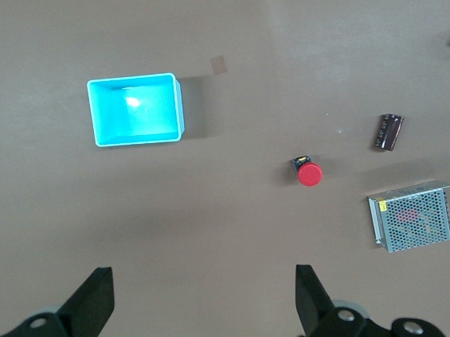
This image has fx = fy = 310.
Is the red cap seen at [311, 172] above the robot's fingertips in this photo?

yes

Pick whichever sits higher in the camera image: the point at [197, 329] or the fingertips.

the fingertips

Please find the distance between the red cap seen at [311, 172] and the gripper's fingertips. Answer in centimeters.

36.1 centimeters

